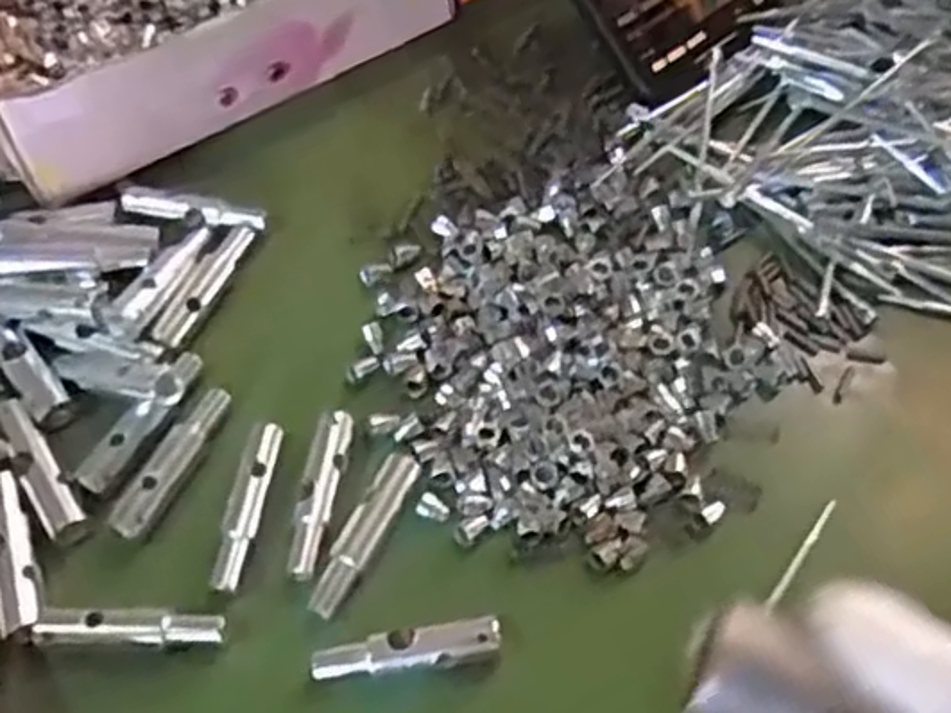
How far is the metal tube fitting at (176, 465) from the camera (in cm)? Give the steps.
Edge pixels: (223, 389), (119, 537)
Real size ≈ 5.5 cm
Size in pixels = √((223 - 119)² + (537 - 389)²) = 181 px
Focal length ≈ 1050 px
Depth = focal length · real size / size in pixels = 1050 · 5.5 / 181 = 31.9 cm
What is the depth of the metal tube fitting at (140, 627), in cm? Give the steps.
Edge pixels: (30, 629), (226, 629)
Real size ≈ 5.4 cm
Size in pixels = 226 - 30 = 196 px
Depth = focal length · real size / size in pixels = 1050 · 5.4 / 196 = 28.9 cm
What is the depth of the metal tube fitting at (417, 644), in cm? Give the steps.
Edge pixels: (309, 669), (501, 636)
Real size ≈ 5.4 cm
Size in pixels = √((501 - 309)² + (669 - 636)²) = 195 px
Depth = focal length · real size / size in pixels = 1050 · 5.4 / 195 = 29.1 cm
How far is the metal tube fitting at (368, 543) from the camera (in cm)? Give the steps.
Edge pixels: (411, 455), (315, 614)
Real size ≈ 5.5 cm
Size in pixels = √((411 - 315)² + (614 - 455)²) = 186 px
Depth = focal length · real size / size in pixels = 1050 · 5.5 / 186 = 31.0 cm
